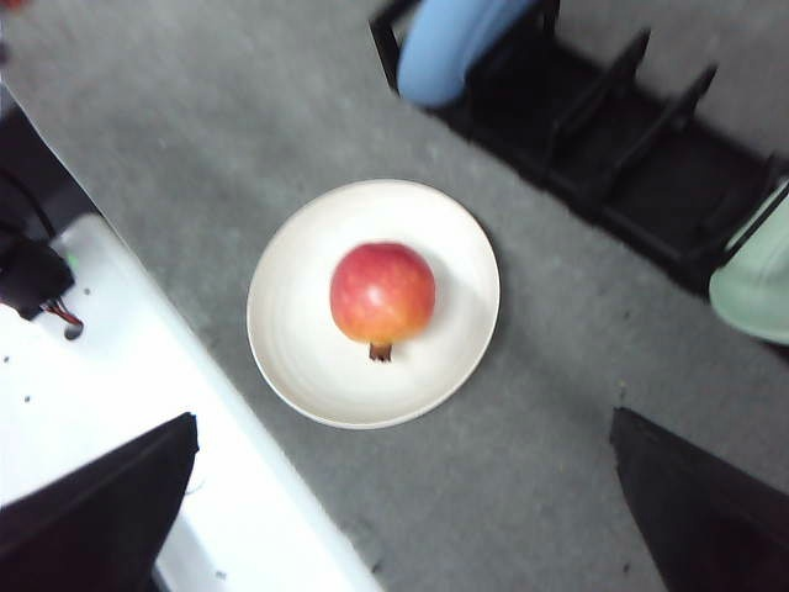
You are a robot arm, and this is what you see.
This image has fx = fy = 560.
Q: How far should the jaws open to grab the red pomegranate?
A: Maybe 7.7cm.
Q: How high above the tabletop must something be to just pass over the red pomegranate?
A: Its top is 7.5cm up.
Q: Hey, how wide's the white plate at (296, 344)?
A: Somewhere near 19.9cm.
